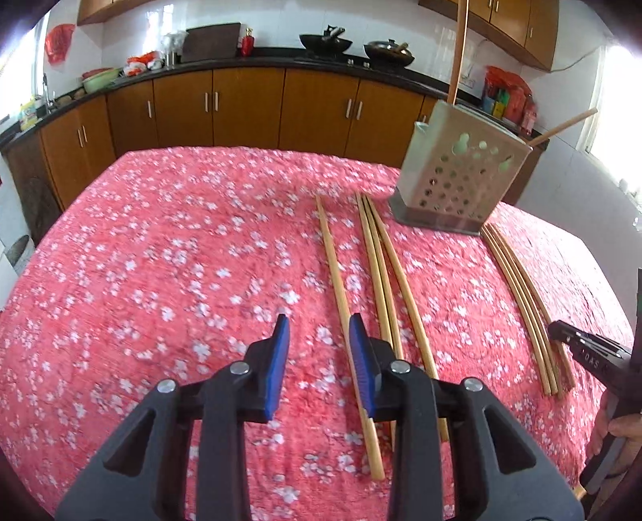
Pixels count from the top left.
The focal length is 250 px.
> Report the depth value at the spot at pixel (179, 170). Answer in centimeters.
28.3 centimeters.
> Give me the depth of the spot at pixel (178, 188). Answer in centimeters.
25.4 centimeters.
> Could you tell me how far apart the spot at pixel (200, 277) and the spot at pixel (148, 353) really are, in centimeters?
7.3 centimeters.
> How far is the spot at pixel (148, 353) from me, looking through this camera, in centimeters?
12.7 centimeters.
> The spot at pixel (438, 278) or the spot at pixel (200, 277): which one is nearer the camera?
The spot at pixel (200, 277).
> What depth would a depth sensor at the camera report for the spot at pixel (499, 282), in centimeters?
22.8 centimeters.
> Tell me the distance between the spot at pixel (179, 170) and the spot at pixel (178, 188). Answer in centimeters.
5.3 centimeters.
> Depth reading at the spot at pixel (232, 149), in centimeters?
34.0 centimeters.
